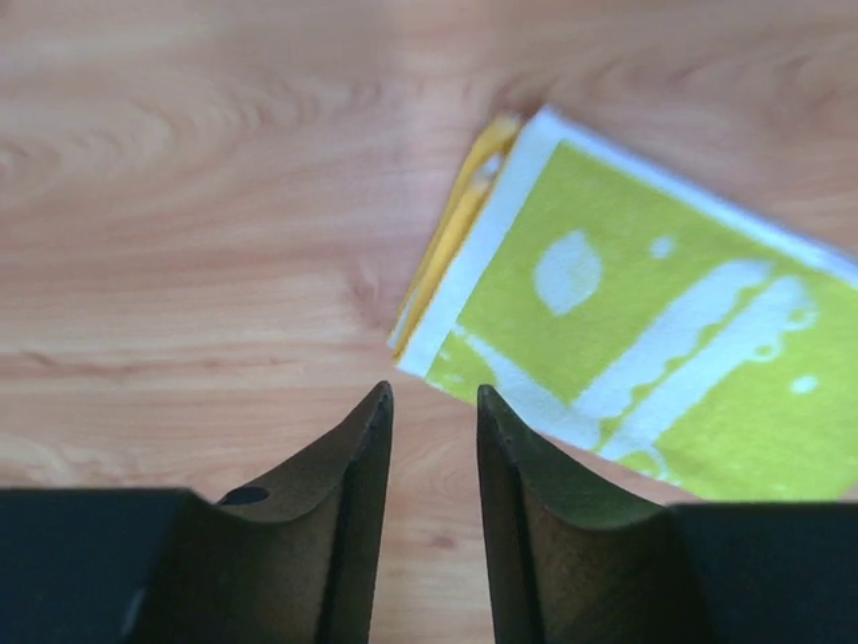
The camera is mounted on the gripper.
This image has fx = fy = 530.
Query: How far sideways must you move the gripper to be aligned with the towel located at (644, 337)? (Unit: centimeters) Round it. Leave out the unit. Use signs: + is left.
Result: -10
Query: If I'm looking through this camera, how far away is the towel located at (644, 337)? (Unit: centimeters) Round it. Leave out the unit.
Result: 25
